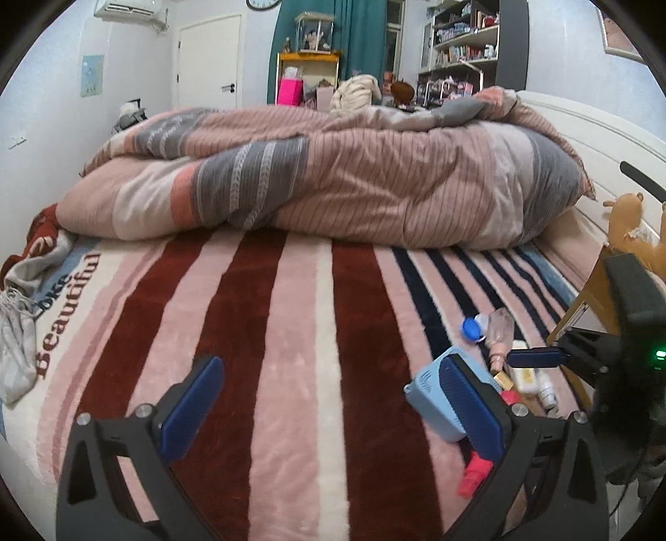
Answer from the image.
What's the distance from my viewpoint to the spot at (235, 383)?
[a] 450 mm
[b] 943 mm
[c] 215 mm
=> [c]
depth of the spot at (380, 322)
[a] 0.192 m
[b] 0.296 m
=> [b]
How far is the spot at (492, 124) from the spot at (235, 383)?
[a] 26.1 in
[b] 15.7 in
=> [a]
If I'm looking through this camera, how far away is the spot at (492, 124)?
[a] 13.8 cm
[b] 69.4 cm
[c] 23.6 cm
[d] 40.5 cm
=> [d]
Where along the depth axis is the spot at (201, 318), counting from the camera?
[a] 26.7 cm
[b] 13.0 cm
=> [a]
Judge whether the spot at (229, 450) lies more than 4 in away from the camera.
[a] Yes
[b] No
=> [a]
